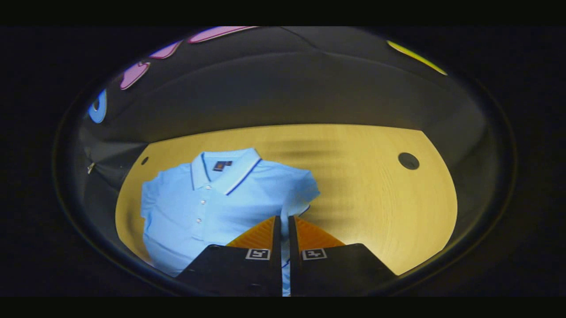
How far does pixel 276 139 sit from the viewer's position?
1.118 feet

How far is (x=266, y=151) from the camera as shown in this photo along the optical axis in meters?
0.319

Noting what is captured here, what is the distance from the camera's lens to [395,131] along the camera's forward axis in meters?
0.316

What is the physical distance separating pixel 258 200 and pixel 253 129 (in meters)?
0.237

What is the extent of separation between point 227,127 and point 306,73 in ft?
0.926

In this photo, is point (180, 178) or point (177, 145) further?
point (177, 145)

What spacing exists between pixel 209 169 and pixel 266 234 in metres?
0.255

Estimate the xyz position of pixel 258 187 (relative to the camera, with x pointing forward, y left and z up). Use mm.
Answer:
(248, 46, -52)

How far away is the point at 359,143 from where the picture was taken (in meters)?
0.300

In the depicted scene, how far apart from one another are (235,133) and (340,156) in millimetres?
290

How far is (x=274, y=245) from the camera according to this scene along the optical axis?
0.272 ft

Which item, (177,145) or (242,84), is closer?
(242,84)

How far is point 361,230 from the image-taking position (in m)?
0.180

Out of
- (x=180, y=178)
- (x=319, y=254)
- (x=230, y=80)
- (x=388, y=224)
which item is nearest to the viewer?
(x=319, y=254)

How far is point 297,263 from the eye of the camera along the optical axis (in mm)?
61

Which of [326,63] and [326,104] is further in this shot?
[326,104]

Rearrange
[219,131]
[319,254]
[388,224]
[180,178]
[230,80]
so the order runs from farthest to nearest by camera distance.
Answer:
[219,131] → [180,178] → [230,80] → [388,224] → [319,254]

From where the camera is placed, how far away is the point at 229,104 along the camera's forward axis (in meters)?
0.299

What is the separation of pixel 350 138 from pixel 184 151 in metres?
0.487

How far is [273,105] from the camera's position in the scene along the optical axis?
30.7cm

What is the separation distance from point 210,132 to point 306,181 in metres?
0.355

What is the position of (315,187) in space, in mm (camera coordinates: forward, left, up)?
(239, -56, -50)

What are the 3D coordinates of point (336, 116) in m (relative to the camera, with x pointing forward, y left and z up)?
(0.329, -0.137, 0.134)
